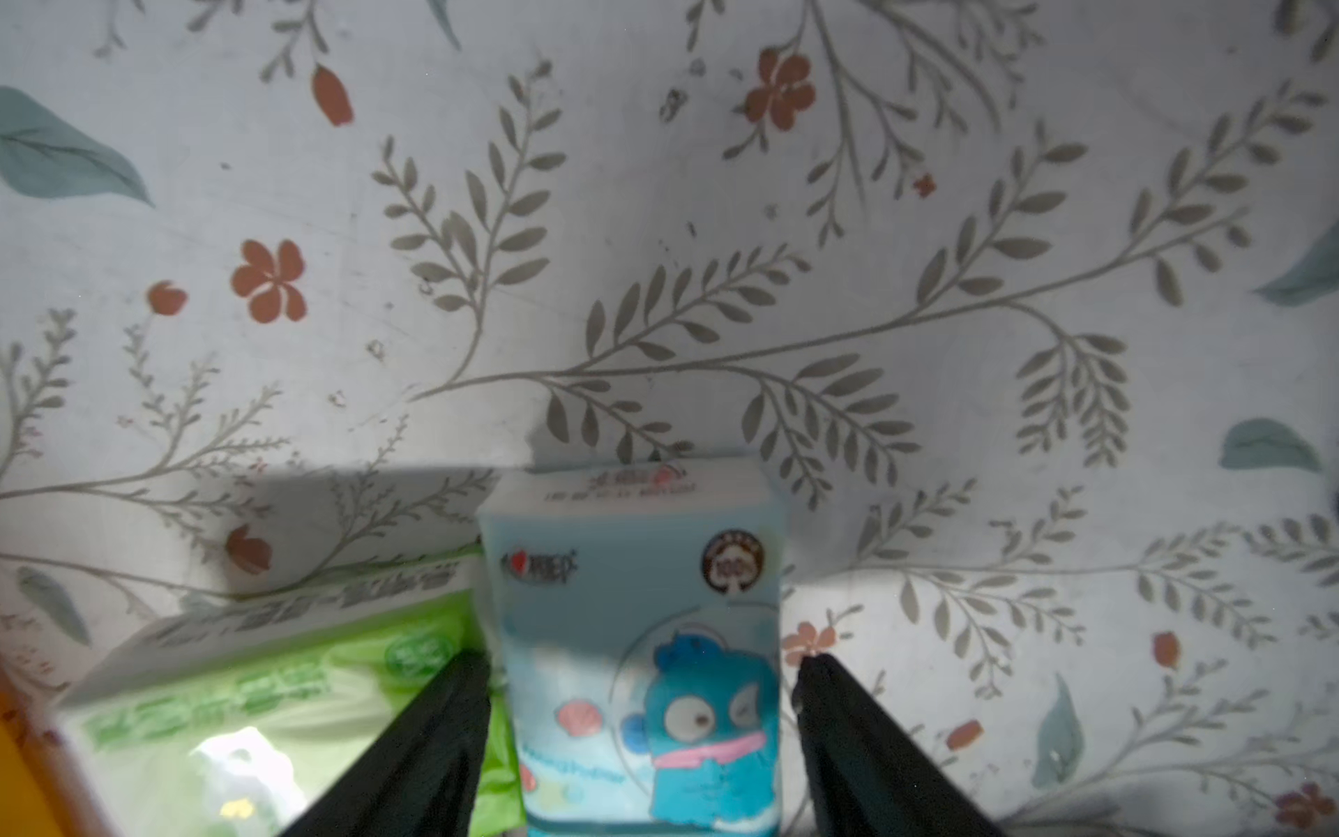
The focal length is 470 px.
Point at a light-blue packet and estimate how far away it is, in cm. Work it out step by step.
Position in the image: (630, 579)
Edges: (500, 647), (779, 647)
Size in pixels = 779 - 500 = 279 px
Actual size: about 4.9 cm
Depth = focal length * actual size / size in pixels = 470 * 4.9 / 279 = 8.3 cm
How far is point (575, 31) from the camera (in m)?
0.09
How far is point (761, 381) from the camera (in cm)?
10.3
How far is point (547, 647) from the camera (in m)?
0.08
